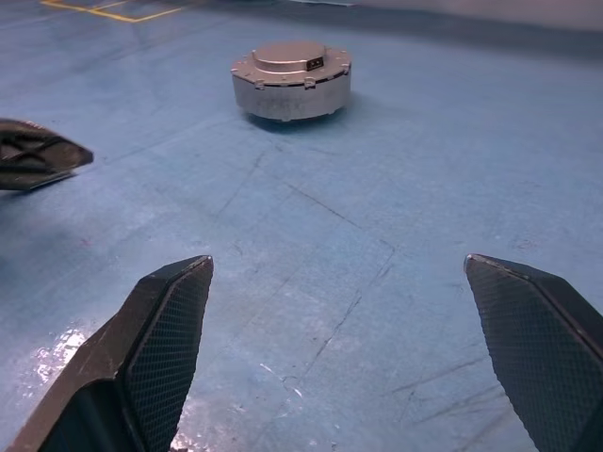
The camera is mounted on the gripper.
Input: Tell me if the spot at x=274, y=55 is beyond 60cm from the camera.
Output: no
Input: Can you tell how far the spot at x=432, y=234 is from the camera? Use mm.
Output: Maybe 205mm.
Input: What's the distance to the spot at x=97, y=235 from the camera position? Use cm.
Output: 21.6cm.
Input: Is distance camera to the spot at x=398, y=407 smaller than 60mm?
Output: no
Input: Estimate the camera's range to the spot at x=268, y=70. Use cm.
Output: It's 29.7cm away.
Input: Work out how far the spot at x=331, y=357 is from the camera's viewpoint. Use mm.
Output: It's 152mm away.
